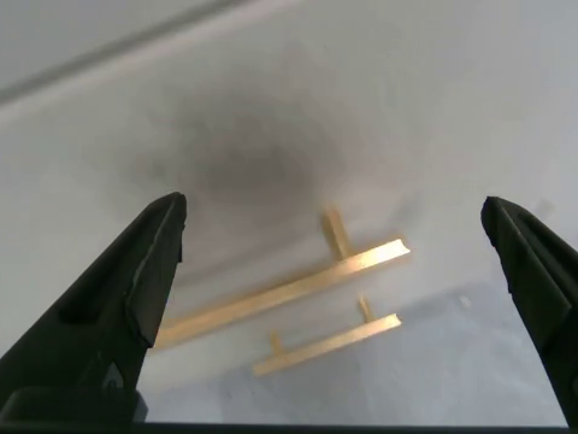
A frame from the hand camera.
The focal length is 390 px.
Give me the depth of pixel <463, 349>. Round it.
Answer:
0.56 m
Please report the distance between the lens and pixel <279, 397>. Round it.
Answer:
0.58 m
Estimate the camera's range to pixel <405, 369>. Round it.
Answer:
0.56 m
Say the depth of pixel <500, 329>. Round it.
Answer:
0.55 m
